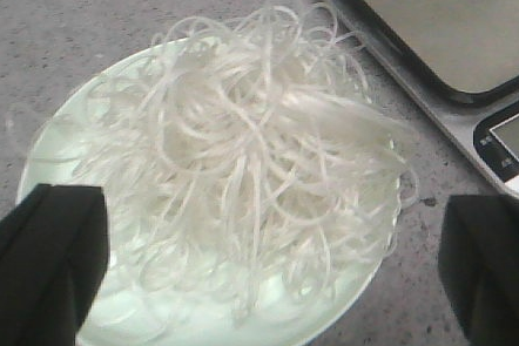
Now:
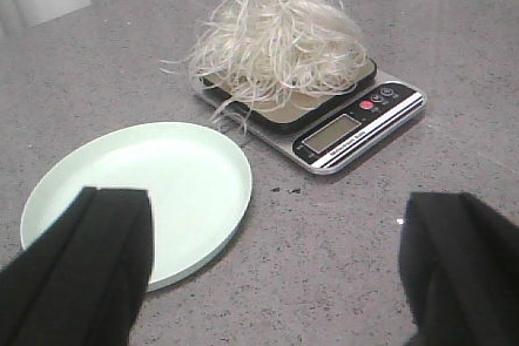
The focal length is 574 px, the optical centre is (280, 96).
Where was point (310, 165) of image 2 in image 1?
[504, 185]
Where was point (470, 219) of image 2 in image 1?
on the gripper
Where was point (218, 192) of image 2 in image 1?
hidden
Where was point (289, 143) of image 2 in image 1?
[467, 128]
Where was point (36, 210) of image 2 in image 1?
[50, 156]
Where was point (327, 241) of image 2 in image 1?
hidden
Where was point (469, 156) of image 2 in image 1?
out of view
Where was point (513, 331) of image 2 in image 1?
on the gripper
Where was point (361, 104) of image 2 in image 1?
out of view
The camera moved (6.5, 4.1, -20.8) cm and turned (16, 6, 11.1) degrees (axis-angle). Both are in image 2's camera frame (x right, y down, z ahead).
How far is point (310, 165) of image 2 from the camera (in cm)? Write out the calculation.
Match in image 1: (504, 185)
Lens distortion: small
With the camera's turn undone = (504, 185) rotated by (-16, -6, -11.1) degrees = (480, 311)
Disparity in x = 480 − 310 = 170 px
Pixels from centre = 480 − 280 = 200 px
Depth = (focal length × move right − pixels from centre × move ahead) ÷ disparity = (574 × 6.5 − 200 × (-20.8)) ÷ 170 = (3731 − (-4160)) ÷ 170 = 7891 ÷ 170 = 46.4 cm
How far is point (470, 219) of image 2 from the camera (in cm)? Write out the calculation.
Match in image 1: it moves with the camera, so can't triangulate
Estimated depth ≈ 10.1 cm
